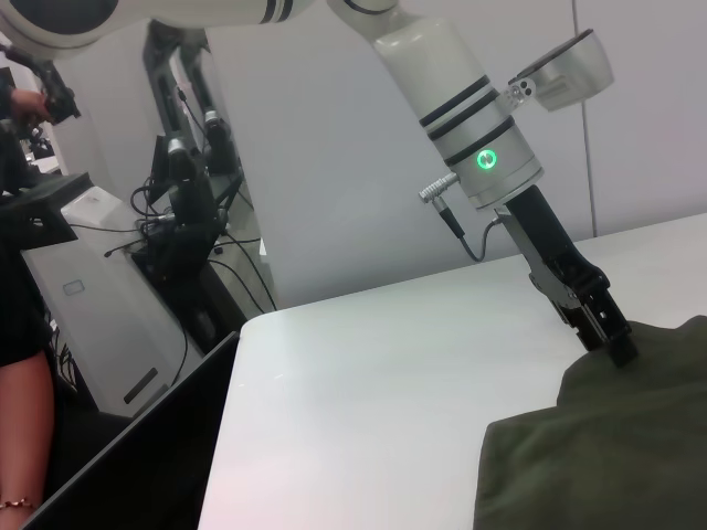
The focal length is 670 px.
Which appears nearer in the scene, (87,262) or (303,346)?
(303,346)

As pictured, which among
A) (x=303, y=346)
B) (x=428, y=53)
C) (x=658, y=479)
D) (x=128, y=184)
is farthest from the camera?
(x=128, y=184)

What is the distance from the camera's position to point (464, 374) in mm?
562

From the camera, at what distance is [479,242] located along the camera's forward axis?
2.626 ft

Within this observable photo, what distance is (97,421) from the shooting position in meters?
1.006

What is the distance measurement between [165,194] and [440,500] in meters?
1.235

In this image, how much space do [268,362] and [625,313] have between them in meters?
0.338

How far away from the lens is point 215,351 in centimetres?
70.6

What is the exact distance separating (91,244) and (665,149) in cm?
128.9

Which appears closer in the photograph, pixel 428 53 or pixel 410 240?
pixel 428 53

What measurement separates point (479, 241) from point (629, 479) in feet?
1.397

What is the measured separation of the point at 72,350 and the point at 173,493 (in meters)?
1.163

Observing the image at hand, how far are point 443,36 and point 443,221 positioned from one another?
12.98 inches

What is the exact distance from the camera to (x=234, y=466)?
1.685 feet

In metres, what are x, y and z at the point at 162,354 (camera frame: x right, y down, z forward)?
(-0.489, 0.219, 1.672)

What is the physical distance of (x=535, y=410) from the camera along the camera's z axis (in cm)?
49.6

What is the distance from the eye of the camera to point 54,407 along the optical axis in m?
1.034

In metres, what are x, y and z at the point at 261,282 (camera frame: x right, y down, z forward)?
(-0.278, 0.043, 1.888)

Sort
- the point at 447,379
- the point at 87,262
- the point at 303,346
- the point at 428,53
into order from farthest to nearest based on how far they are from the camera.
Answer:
the point at 87,262 → the point at 303,346 → the point at 447,379 → the point at 428,53

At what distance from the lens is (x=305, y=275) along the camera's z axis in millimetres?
813

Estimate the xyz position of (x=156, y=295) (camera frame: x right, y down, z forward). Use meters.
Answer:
(-0.496, 0.069, 1.639)

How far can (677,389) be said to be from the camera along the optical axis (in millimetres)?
476
